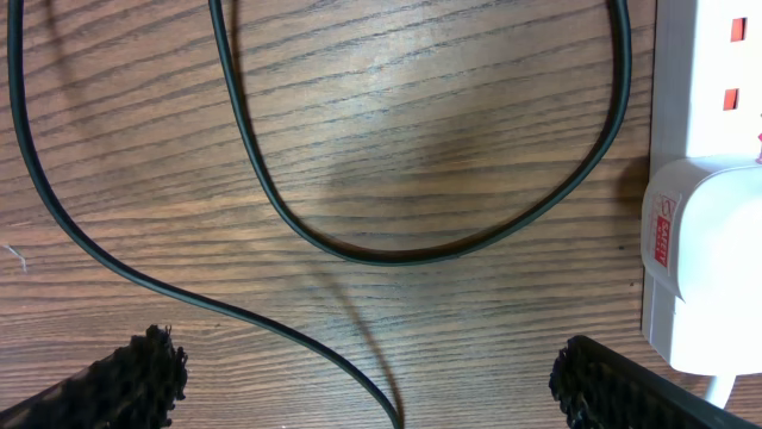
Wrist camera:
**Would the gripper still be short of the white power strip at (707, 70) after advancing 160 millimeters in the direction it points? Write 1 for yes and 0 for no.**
0

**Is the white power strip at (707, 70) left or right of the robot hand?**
For the white power strip at (707, 70), it's right.

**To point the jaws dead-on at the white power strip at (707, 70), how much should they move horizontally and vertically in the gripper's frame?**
You'd move 111 millimeters to the right and 61 millimeters up.

